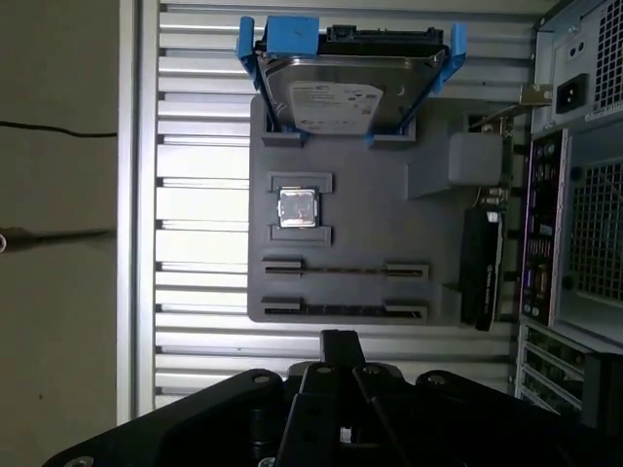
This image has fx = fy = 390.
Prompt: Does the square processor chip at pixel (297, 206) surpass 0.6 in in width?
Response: yep

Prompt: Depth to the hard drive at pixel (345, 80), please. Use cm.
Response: The depth of the hard drive at pixel (345, 80) is 22.1 cm.

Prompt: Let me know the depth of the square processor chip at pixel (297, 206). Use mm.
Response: The square processor chip at pixel (297, 206) appears at a camera distance of 335 mm.

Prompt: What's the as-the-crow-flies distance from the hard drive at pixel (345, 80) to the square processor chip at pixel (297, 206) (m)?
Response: Taking depth into account, the hard drive at pixel (345, 80) and the square processor chip at pixel (297, 206) are 0.135 m apart.

